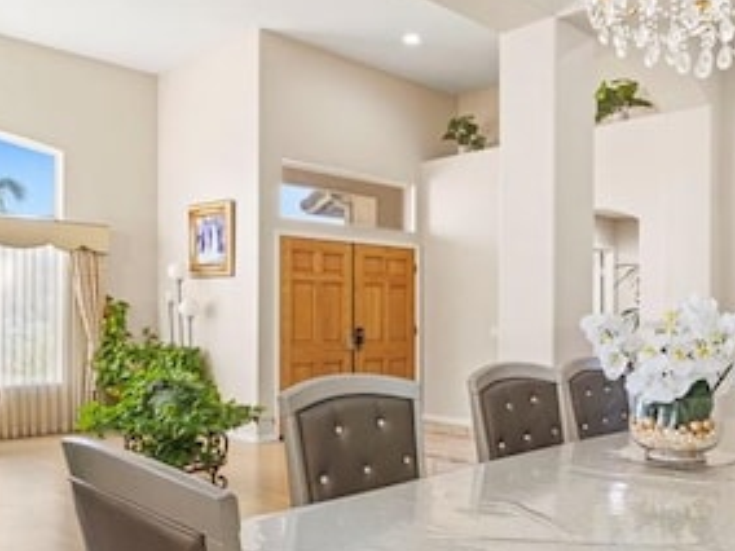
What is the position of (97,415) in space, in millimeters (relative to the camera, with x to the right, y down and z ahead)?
(-1318, 717, 3976)

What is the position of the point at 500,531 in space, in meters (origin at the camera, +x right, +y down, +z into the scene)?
(0.26, 0.49, 1.36)

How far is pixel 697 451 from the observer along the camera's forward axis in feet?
6.16

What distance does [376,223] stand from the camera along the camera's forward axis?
853 centimetres

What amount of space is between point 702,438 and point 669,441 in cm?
9

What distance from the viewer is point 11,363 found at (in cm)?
730

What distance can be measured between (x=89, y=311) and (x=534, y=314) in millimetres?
5000

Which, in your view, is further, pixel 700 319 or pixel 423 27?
pixel 423 27

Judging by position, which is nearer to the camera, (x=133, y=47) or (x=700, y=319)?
(x=700, y=319)

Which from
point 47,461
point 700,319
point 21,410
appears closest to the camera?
point 700,319

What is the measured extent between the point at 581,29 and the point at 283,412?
3.10 metres

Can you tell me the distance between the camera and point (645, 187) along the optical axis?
5.87 m

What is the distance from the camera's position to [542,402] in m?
2.60

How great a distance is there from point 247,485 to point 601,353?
353 centimetres

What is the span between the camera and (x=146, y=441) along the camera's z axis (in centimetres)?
399

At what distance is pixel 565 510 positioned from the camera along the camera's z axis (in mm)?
1484

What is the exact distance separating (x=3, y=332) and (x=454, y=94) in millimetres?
5106

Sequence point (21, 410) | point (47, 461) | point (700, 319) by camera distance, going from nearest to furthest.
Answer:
point (700, 319) → point (47, 461) → point (21, 410)

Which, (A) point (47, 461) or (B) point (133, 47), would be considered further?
(B) point (133, 47)

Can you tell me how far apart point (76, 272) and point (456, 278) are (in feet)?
11.8

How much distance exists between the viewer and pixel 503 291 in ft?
13.6

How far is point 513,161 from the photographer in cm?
416

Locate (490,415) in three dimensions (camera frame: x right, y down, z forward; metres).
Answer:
(0.42, 0.47, 2.41)
